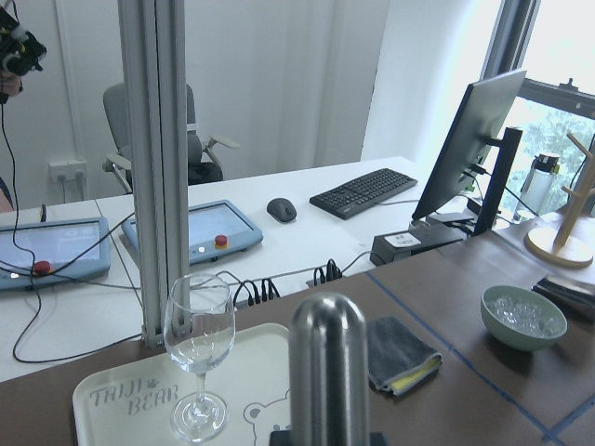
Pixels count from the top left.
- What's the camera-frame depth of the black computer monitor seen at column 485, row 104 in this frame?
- 976 mm from the camera.
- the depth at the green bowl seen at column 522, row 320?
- About 726 mm from the camera.
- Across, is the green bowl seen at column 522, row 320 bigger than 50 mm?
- yes
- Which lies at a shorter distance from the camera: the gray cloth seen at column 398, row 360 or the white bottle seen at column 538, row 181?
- The gray cloth is nearer.
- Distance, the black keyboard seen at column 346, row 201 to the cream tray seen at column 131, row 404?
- Roughly 924 mm.
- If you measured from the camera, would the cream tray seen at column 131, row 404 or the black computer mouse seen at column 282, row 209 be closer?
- The cream tray is closest.
